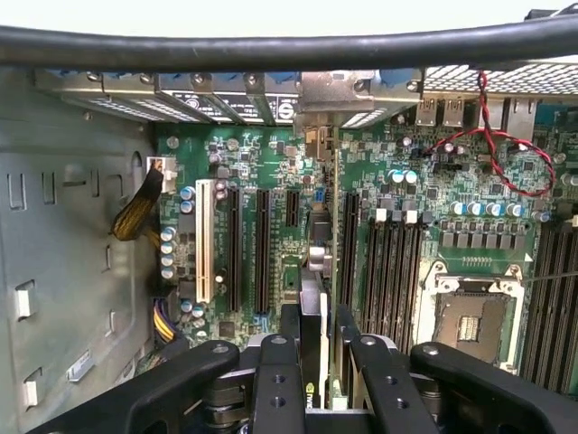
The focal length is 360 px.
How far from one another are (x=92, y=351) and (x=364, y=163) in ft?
0.66

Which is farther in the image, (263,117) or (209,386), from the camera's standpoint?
(263,117)

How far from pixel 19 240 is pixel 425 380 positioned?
0.488 ft

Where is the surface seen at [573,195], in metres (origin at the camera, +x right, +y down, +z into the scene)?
(0.203, -0.018, 0.250)

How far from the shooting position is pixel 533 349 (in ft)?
0.88

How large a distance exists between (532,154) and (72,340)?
0.30 metres

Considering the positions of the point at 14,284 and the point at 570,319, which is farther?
the point at 570,319

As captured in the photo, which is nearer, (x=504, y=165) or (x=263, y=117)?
(x=263, y=117)

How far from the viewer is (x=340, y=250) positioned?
25.4 cm

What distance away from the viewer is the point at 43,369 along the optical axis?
149 mm

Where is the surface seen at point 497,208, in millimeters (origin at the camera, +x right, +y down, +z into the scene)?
(144, -9, 244)

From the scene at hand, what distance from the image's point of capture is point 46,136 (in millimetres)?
144

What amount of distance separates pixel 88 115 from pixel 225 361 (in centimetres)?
14.2

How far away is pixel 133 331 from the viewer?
0.23 meters

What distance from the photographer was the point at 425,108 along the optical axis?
0.744ft

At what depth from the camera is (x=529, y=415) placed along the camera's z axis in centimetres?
7.5

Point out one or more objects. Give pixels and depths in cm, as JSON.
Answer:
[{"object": "CPU socket", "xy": [470, 326], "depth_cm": 26.4}, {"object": "gpu", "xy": [315, 272], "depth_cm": 15.9}]

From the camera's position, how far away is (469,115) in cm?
23.0
